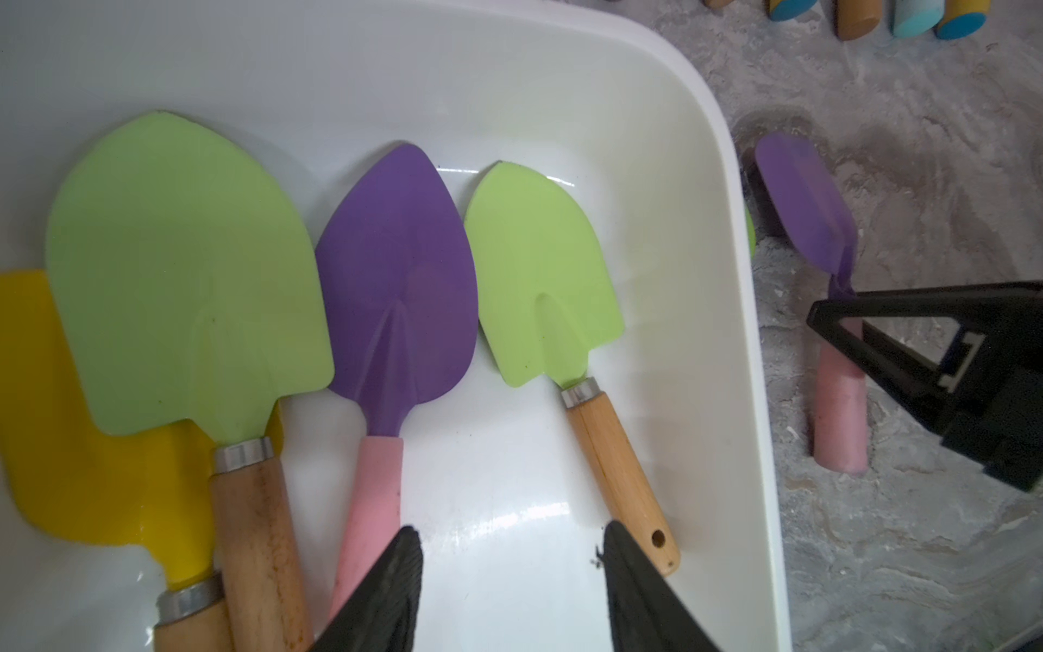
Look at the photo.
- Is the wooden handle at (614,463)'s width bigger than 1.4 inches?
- no
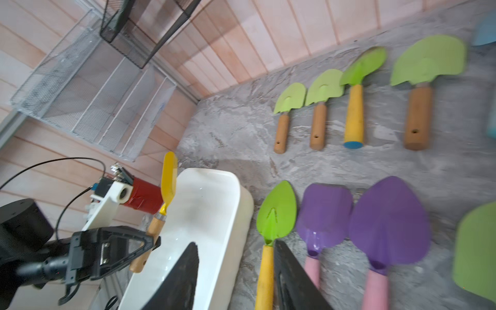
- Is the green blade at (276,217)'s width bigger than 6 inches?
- no
